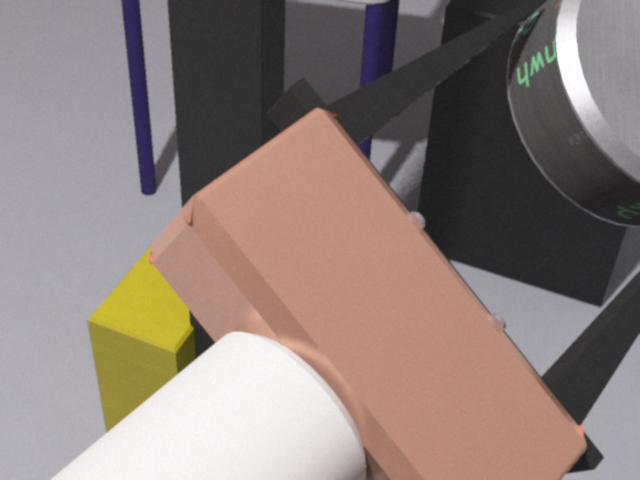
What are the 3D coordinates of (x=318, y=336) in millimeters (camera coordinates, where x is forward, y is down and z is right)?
(232, 23, 0)

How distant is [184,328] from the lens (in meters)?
1.13

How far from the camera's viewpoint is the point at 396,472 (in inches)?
9.16

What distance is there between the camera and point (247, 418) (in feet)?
0.71

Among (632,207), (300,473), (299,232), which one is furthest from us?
(632,207)

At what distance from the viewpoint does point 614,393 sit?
1486 mm

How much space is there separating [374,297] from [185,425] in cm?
5.6

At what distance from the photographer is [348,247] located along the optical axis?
0.24 metres

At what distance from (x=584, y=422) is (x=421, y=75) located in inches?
49.23

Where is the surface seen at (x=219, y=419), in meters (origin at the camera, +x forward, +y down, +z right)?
(0.215, 0.039, -0.022)

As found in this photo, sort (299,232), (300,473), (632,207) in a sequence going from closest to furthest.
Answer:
(300,473) → (299,232) → (632,207)

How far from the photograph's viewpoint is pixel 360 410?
0.23m

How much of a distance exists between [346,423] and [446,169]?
1369 mm

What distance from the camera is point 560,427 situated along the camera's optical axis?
0.824 ft

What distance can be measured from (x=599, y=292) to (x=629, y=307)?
4.445 ft

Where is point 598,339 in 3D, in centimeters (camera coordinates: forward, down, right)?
(28.4, 2.8, 8.0)

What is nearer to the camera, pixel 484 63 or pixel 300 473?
pixel 300 473

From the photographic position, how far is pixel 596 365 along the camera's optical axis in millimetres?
281

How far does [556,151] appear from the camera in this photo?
310 mm

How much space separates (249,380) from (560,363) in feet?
0.35

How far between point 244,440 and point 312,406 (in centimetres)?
1.8

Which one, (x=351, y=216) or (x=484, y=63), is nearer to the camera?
(x=351, y=216)

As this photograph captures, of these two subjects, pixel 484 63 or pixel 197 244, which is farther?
pixel 484 63
